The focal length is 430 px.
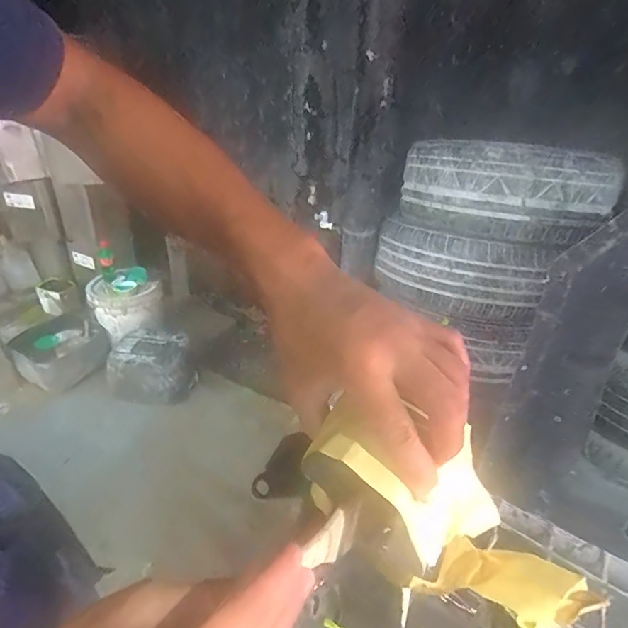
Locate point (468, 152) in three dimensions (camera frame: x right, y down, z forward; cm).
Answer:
(39.7, -41.5, 110.2)

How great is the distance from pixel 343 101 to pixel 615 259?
1153mm

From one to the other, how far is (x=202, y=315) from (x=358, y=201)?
3.372ft

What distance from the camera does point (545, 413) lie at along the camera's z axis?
105.7 centimetres

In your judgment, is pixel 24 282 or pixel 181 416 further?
pixel 24 282

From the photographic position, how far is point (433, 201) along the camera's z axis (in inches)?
48.30

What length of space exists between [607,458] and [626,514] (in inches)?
9.66

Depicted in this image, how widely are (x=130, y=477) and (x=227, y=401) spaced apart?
1.388ft

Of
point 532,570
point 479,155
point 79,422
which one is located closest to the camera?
point 532,570

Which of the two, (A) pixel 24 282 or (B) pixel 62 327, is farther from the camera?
(A) pixel 24 282

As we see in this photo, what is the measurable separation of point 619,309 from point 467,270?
387 millimetres

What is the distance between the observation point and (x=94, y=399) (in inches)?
64.90

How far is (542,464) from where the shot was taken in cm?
105.9

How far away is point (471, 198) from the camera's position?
1.15 metres

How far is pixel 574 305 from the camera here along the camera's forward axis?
98.7cm

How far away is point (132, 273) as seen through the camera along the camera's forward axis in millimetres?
1833

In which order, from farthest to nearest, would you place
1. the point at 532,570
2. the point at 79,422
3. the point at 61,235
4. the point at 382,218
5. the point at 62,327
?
the point at 61,235
the point at 62,327
the point at 79,422
the point at 382,218
the point at 532,570

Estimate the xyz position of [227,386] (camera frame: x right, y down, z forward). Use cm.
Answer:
(-35.1, 29.4, 174.2)

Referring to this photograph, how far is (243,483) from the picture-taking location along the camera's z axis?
1.54m

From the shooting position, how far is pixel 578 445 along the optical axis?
3.332 feet

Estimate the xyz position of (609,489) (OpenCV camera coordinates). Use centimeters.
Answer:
(71.8, 42.5, 104.4)

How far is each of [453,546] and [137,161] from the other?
35.3 centimetres

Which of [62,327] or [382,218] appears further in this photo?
[62,327]
